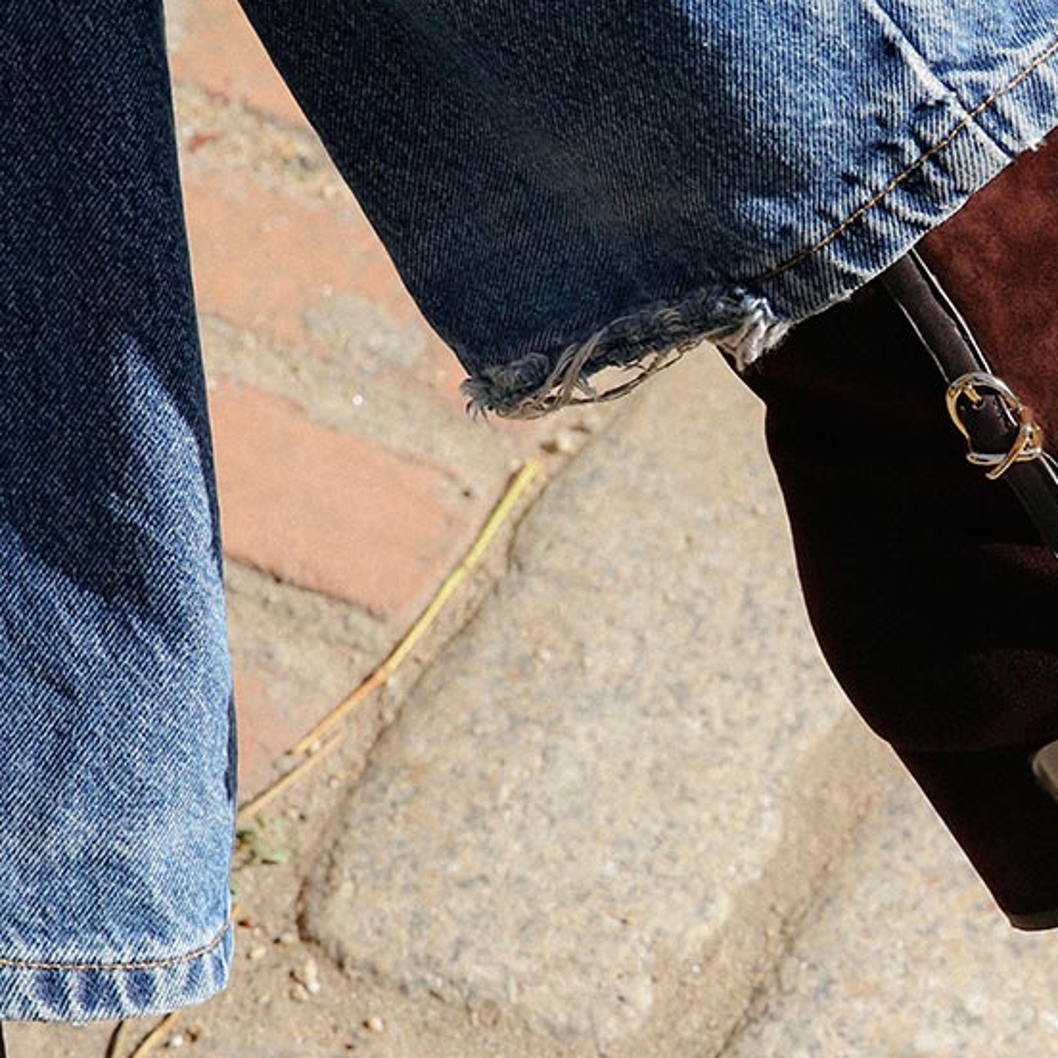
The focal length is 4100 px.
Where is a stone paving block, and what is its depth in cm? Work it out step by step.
Position in the image: (597, 735)
Endpoints: (466, 997), (756, 411)
Apparent span = √((756 − 466)² + (997 − 411)²) = 654 px
Real span ≈ 15.4 cm
Depth = focal length × real span ÷ apparent span = 4100 × 15.4 ÷ 654 = 96.5 cm
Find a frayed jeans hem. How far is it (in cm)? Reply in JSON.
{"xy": [819, 255], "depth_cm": 72.7}
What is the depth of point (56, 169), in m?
0.75
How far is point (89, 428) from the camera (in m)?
0.77
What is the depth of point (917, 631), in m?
0.81
